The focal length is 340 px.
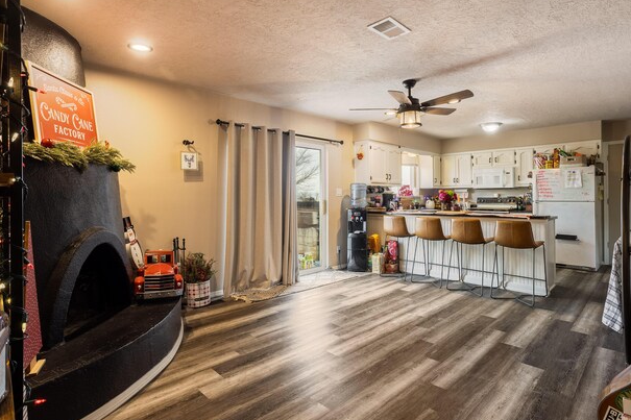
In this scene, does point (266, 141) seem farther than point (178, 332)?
Yes

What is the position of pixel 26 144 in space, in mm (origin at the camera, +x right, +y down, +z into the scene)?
(-1645, -375, 1903)

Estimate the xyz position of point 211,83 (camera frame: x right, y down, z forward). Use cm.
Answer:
(-117, -142, 375)

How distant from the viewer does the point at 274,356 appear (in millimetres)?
2592

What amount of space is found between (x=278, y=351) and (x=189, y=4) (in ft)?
8.53

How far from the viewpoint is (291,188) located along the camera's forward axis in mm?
4696

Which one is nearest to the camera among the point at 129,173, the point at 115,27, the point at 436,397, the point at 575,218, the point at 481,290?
the point at 436,397

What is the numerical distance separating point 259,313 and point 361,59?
2730 mm

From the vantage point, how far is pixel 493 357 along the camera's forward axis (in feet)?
8.42

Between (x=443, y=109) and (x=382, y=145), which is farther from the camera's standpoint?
(x=382, y=145)

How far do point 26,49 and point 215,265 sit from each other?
2.68 meters

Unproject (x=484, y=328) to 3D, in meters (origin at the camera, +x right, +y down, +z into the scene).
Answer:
(1.56, 1.10, 3.12)

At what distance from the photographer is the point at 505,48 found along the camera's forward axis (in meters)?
2.92

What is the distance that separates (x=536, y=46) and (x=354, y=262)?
3.66 metres

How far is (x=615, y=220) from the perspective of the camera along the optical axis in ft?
18.8

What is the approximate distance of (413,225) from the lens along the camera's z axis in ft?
17.3

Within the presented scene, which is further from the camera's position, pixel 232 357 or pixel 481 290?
pixel 481 290

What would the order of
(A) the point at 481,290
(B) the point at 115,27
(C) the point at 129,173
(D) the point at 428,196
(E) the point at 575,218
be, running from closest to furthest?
(B) the point at 115,27 → (C) the point at 129,173 → (A) the point at 481,290 → (E) the point at 575,218 → (D) the point at 428,196

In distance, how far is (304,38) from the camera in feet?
8.88

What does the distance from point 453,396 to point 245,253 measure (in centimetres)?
286

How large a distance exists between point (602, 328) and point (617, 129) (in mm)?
4464

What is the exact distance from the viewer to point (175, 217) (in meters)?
3.75

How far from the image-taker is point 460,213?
491cm
